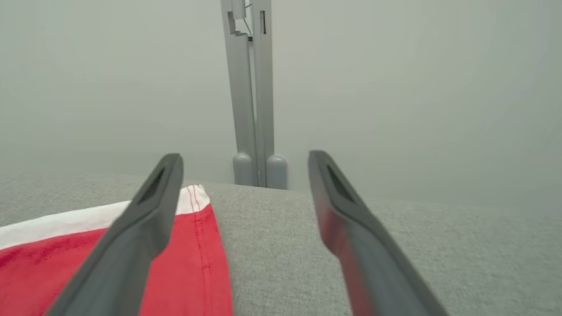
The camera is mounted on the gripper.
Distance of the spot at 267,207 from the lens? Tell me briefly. About 29.5 centimetres.
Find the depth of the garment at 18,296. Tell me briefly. Roughly 17.9 centimetres from the viewpoint.
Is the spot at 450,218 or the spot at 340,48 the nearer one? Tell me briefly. The spot at 450,218 is the nearer one.
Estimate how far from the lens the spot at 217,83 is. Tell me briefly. Estimated at 54.7 centimetres.
